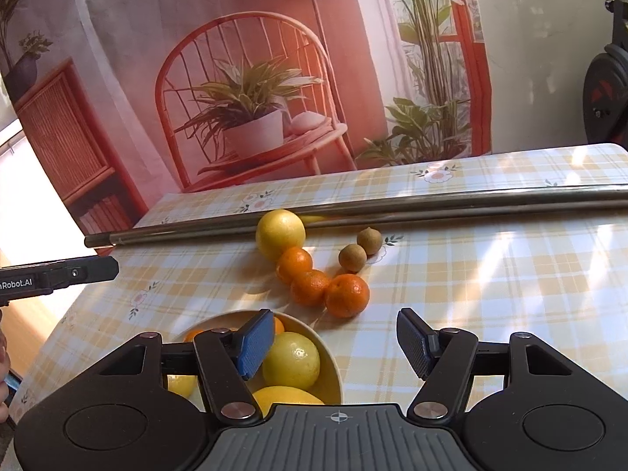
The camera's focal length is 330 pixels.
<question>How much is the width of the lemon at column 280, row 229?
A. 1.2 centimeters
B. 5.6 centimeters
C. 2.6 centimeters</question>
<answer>B.</answer>
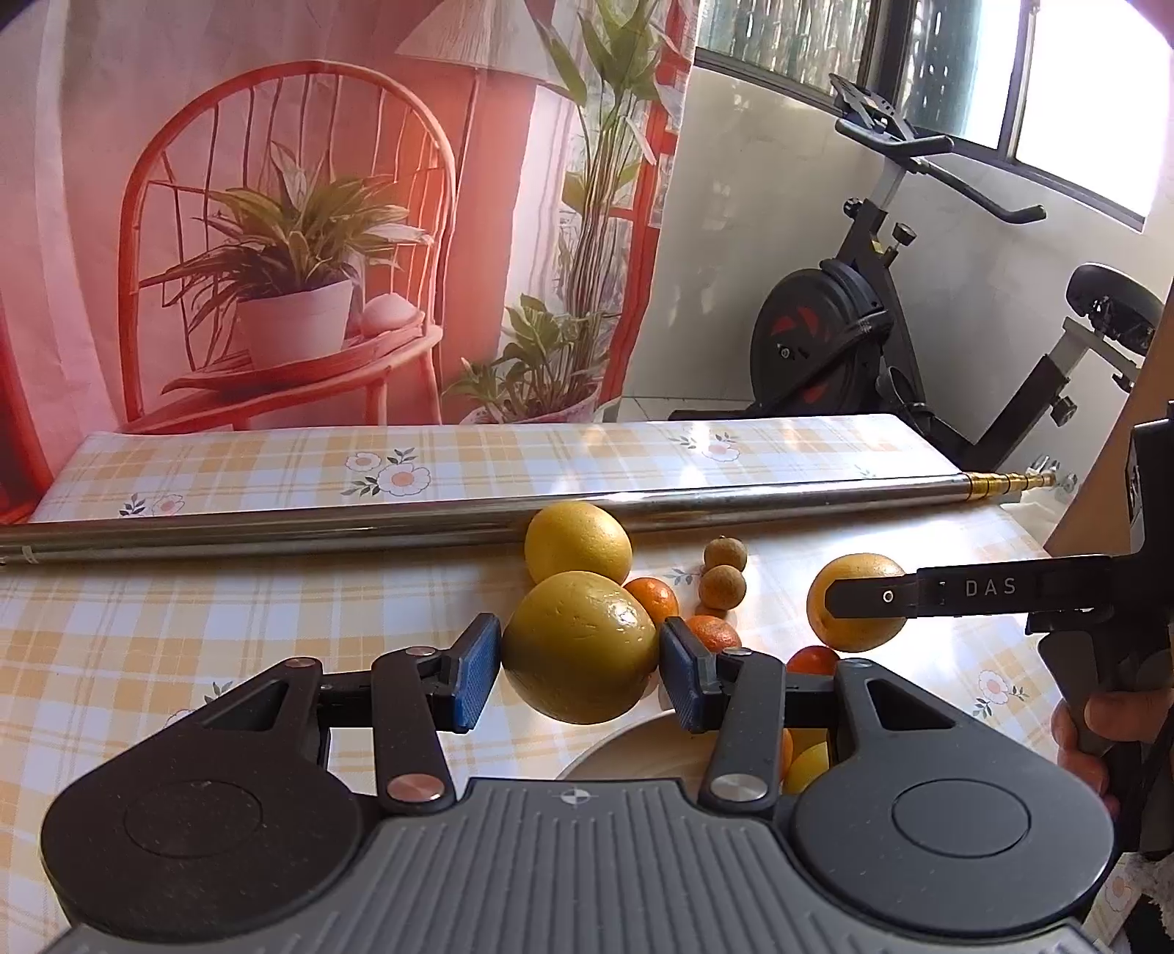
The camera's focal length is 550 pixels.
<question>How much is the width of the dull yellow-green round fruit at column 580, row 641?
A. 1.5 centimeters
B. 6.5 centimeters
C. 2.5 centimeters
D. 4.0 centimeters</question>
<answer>D.</answer>
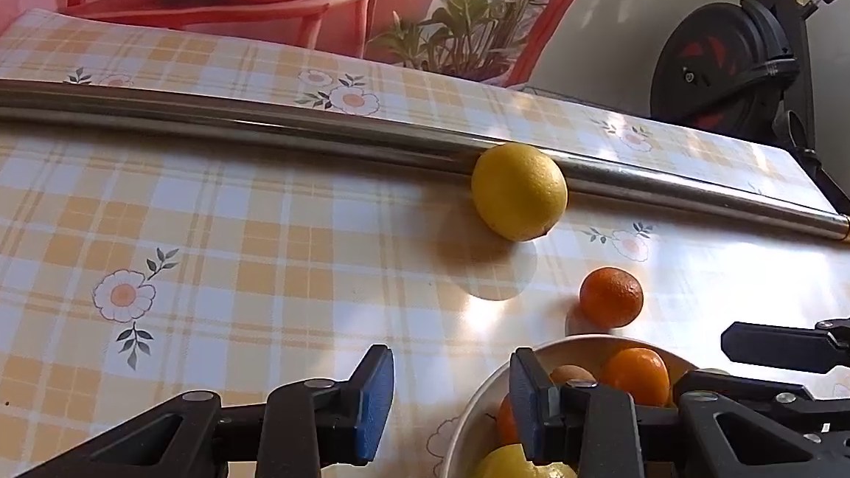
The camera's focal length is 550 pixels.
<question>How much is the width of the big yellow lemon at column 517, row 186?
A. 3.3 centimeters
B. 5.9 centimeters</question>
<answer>B.</answer>
